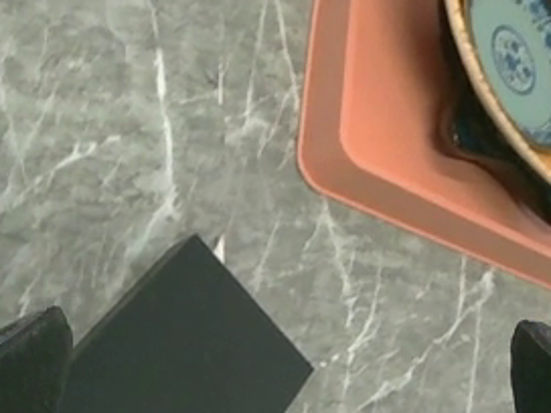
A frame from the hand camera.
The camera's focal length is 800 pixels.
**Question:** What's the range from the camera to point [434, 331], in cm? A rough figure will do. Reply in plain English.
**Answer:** In camera coordinates, point [434, 331] has a depth of 53cm.

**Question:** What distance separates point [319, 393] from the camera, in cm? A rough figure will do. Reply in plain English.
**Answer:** Point [319, 393] has a depth from the camera of 46cm.

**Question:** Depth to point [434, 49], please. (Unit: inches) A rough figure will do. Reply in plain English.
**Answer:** Measured from the camera, point [434, 49] is 24in away.

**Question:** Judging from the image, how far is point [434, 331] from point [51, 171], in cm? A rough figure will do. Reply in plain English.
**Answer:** The real-world distance between point [434, 331] and point [51, 171] is approximately 27cm.

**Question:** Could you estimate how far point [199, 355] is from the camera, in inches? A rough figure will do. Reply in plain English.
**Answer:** Along the camera's viewing axis, point [199, 355] is 15in out.

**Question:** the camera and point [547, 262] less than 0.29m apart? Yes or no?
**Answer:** No.

